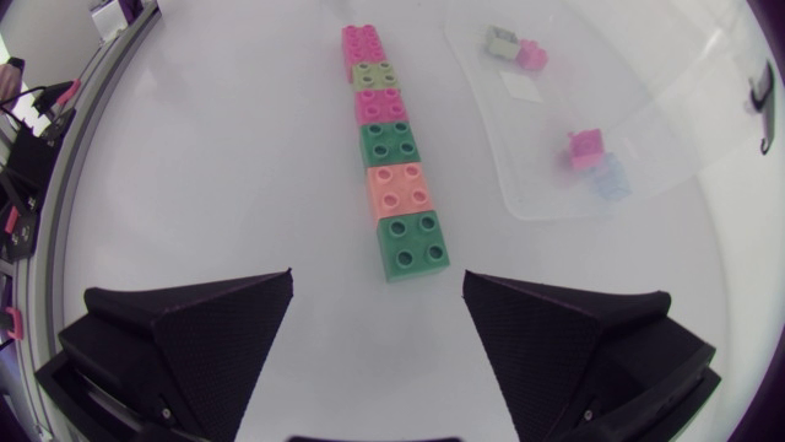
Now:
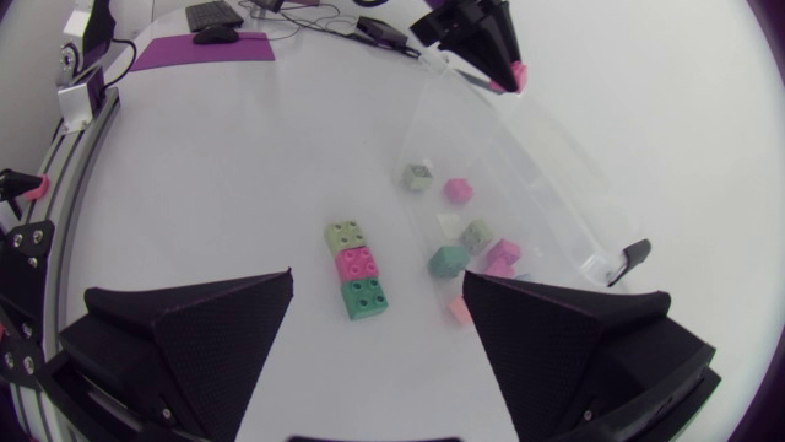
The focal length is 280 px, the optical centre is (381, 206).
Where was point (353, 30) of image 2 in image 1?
out of view
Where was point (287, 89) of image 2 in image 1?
out of view
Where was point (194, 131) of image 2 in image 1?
[229, 12]
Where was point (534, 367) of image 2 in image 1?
on the gripper
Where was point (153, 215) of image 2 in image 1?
[171, 82]
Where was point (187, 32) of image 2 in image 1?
out of view
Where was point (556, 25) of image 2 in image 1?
out of view
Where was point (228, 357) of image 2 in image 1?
on the gripper
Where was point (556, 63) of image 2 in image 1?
out of view
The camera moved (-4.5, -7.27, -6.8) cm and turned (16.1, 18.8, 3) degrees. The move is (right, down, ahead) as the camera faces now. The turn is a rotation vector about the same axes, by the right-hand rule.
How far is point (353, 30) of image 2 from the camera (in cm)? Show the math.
In image 1: out of view, so can't triangulate
Estimated depth ~ 96.6 cm
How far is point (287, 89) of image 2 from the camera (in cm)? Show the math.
In image 1: out of view, so can't triangulate
Estimated depth ~ 46.5 cm
